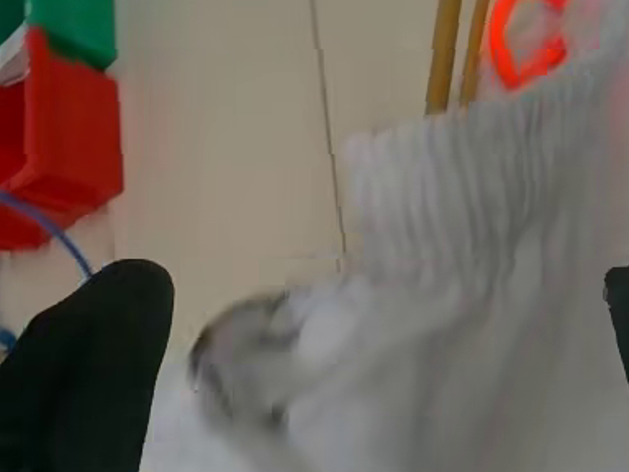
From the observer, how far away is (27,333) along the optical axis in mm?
75

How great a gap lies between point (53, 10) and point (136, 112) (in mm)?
100

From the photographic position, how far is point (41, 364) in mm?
69

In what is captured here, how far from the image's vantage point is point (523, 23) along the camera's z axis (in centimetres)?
27.2

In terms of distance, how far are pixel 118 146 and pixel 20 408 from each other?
0.46m

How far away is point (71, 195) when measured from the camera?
47.1cm

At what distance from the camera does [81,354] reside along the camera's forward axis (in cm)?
7.1

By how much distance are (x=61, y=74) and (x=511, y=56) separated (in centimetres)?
34.5

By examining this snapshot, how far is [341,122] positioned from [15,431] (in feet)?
0.98

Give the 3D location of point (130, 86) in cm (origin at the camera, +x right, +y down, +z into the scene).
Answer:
(-14.6, -11.9, 51.5)

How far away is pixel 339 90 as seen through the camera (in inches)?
13.90

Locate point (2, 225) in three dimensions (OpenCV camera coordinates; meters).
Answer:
(-0.237, -0.008, 0.495)

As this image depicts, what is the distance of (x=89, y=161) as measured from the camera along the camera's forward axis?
18.68 inches

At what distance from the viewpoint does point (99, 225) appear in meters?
0.51

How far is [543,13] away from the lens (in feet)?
0.88

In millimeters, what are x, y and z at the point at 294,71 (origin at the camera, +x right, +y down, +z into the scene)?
(-12, -98, 382)
